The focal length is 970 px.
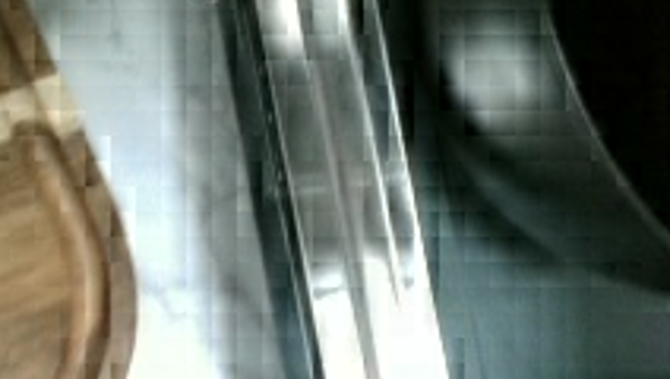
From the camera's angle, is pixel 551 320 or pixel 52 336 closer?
pixel 52 336

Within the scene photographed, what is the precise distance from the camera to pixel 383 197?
0.232 meters

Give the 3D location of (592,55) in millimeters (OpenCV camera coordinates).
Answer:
(78, -41, 305)

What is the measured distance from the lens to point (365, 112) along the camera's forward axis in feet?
0.759

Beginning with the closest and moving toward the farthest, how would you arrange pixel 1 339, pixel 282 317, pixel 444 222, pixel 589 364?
pixel 1 339, pixel 282 317, pixel 444 222, pixel 589 364

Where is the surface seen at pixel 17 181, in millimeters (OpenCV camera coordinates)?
(-69, -2, 208)

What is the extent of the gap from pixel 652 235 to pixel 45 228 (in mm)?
130

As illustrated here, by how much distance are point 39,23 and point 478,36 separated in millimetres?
104

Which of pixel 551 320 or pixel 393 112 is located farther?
pixel 551 320

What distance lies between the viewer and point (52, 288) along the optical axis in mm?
210

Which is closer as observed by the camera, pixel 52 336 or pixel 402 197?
pixel 52 336

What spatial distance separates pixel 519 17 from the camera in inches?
8.02

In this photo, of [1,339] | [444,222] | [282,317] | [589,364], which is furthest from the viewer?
[589,364]

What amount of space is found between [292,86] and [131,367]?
80 millimetres

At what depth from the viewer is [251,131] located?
23.1cm

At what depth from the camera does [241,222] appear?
0.261 m

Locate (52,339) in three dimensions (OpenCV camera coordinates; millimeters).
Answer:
(-62, 33, 209)

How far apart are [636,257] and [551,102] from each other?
4.4cm

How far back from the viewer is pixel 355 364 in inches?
9.19

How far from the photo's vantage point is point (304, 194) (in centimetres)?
23.1

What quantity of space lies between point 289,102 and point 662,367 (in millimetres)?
162

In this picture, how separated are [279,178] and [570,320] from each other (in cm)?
11.1

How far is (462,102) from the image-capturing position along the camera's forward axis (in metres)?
0.225
